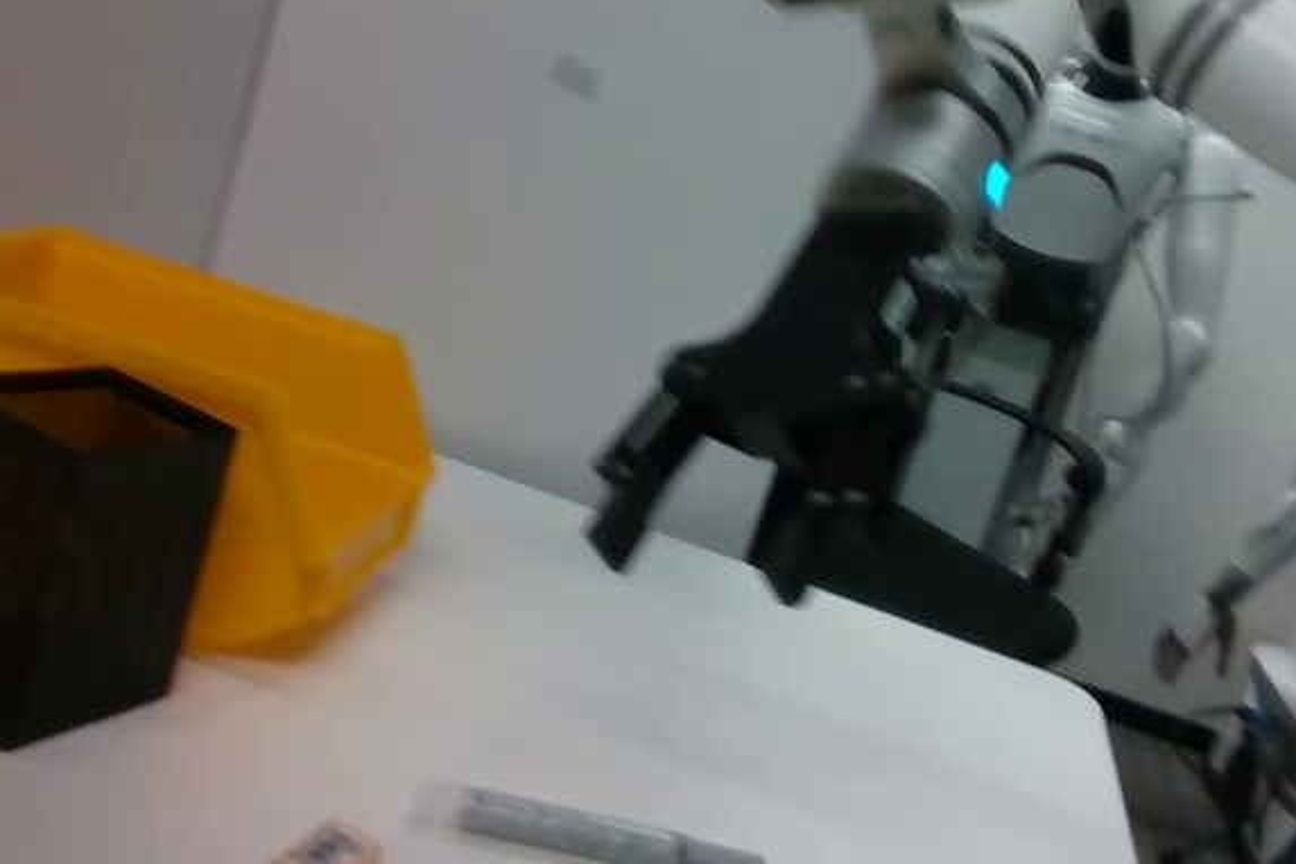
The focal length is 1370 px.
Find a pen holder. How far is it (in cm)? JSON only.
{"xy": [114, 469], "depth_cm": 45.9}
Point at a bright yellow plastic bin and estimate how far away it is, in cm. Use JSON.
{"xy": [313, 387], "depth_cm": 67.0}
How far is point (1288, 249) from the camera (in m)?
2.730
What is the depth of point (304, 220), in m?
0.927
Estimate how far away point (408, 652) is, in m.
0.618
